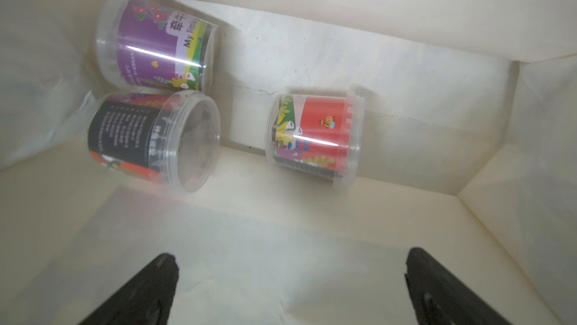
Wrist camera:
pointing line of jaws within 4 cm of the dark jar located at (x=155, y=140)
no
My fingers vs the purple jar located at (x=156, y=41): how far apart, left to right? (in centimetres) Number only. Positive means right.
-10.2
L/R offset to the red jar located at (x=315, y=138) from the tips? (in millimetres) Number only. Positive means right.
16
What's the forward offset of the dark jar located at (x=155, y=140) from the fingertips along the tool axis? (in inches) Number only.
2.9
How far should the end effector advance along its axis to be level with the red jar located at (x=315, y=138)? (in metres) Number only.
0.100
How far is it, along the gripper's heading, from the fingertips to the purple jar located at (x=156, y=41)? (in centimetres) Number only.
12.1
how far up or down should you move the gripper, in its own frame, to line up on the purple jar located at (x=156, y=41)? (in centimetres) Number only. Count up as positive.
6.4
